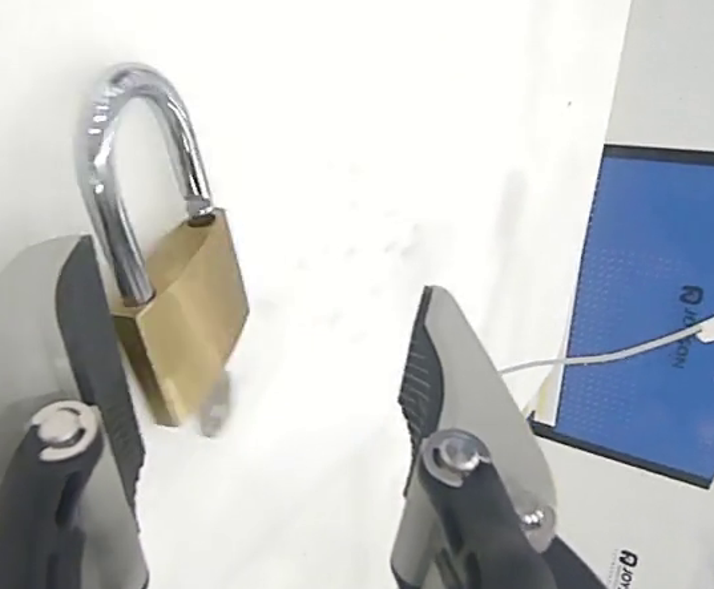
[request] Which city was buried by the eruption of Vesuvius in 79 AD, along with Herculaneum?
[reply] Pompeii was buried in that eruption.
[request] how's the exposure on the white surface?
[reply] Very bright, mostly washed out
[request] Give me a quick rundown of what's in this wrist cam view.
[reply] A brass-coloured padlock with a shiny metal shackle is on a white surface, next to the left gripper finger. The two gripper fingers come in from the bottom of the frame. On the right there's a blue panel with dark edges and printed lettering, with a thin pale cable running across it.
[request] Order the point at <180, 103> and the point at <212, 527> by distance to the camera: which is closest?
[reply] the point at <180, 103>
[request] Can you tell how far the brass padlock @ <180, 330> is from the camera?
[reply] 0.141 meters
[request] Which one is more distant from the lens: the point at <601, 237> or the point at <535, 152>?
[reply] the point at <601, 237>
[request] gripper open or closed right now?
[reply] Open, jaws apart
